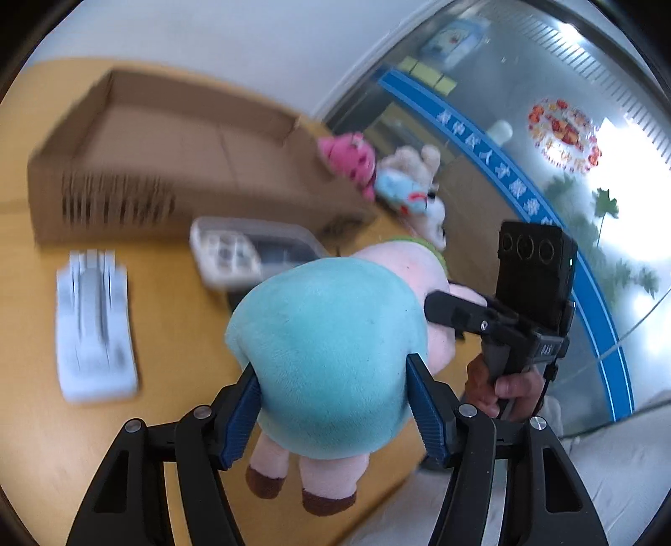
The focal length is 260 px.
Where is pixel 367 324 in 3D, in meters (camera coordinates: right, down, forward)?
(0.012, 0.013, 0.097)

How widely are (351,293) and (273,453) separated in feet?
0.289

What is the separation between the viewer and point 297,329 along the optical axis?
95 mm

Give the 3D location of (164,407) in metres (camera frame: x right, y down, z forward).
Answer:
(-0.127, 0.086, 0.146)

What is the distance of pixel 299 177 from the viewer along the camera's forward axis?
48.4 centimetres

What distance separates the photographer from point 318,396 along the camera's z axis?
0.089m

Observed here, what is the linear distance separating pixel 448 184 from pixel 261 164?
0.687 metres

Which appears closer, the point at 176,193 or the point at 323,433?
the point at 323,433

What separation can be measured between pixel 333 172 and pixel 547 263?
378 millimetres

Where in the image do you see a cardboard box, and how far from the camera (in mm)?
(176, 143), 296 mm

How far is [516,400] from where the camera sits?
0.575ft

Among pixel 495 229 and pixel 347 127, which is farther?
pixel 347 127

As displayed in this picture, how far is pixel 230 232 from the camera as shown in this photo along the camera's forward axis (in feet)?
0.742

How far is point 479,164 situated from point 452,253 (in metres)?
0.342

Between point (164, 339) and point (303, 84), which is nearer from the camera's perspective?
point (164, 339)

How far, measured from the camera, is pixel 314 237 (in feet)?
1.111

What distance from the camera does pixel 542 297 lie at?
156 millimetres

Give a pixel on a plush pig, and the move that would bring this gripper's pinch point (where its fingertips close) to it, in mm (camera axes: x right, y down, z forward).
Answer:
[331,357], offset (-1, -11, -40)

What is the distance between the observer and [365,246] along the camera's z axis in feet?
1.686
